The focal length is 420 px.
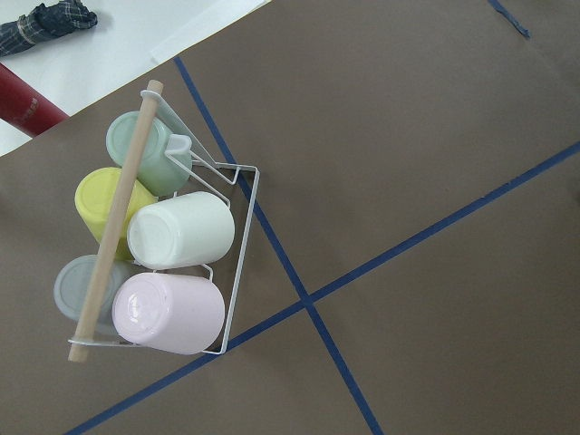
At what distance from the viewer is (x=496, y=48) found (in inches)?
20.93

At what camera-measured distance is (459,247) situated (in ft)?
1.56

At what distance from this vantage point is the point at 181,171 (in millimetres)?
426

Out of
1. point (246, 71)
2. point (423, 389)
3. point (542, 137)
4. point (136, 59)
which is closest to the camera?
point (423, 389)

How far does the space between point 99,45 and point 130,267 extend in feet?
1.87

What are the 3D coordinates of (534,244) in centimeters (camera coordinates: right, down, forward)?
(26.7, 2.7, 46.2)

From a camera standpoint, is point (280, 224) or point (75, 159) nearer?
point (280, 224)

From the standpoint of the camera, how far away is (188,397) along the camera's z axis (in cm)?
48.1

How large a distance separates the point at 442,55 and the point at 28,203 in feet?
1.95

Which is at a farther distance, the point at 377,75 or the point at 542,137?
the point at 377,75

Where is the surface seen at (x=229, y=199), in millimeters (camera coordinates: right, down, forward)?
(-78, -26, 538)

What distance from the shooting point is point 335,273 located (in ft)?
1.61

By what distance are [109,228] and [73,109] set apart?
19.55 inches

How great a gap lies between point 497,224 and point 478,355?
14.6 centimetres

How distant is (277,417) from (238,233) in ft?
0.70

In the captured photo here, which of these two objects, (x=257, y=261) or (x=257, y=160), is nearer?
(x=257, y=261)

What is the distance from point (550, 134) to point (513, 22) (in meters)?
0.16

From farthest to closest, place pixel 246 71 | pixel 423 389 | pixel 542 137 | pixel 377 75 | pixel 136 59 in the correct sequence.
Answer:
pixel 136 59 → pixel 246 71 → pixel 377 75 → pixel 542 137 → pixel 423 389

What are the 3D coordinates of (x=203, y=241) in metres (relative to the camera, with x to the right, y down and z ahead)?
(-0.080, 0.020, 0.388)

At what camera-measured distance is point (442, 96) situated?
1.727ft

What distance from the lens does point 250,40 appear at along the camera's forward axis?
59.9 centimetres

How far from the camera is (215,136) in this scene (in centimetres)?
56.7

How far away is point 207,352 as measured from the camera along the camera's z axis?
480 mm
